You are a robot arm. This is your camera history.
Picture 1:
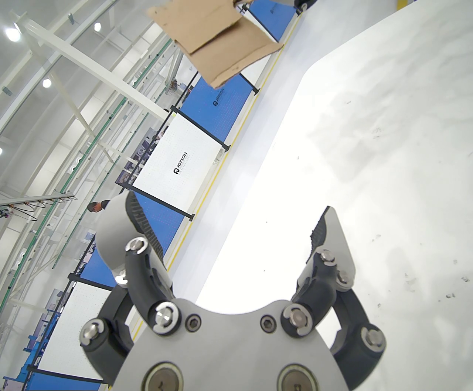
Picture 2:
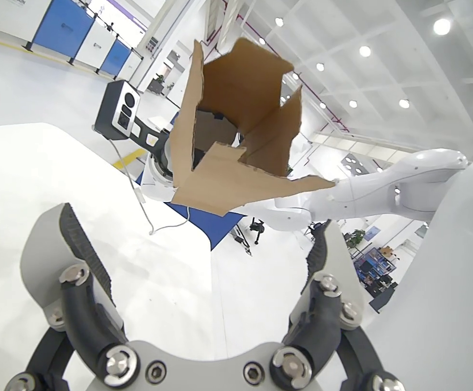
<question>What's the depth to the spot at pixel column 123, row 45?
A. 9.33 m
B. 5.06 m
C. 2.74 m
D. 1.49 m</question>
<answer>B.</answer>
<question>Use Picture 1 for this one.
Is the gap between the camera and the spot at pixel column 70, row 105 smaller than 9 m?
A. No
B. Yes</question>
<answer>B.</answer>
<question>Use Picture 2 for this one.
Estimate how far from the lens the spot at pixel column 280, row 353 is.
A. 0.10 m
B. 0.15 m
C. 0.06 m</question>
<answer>C.</answer>
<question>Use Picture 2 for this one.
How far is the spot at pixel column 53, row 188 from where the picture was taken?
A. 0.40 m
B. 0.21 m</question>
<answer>A.</answer>
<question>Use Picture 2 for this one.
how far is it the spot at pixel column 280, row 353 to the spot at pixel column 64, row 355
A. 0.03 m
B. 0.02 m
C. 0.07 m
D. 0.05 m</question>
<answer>C.</answer>
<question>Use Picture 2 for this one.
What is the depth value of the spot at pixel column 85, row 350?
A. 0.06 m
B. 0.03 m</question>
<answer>A.</answer>
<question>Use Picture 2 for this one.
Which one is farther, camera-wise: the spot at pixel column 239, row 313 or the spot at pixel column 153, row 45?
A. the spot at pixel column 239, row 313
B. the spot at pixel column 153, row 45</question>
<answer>B.</answer>
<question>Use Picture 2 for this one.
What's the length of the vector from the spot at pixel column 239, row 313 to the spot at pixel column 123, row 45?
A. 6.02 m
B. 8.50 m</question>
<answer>A.</answer>
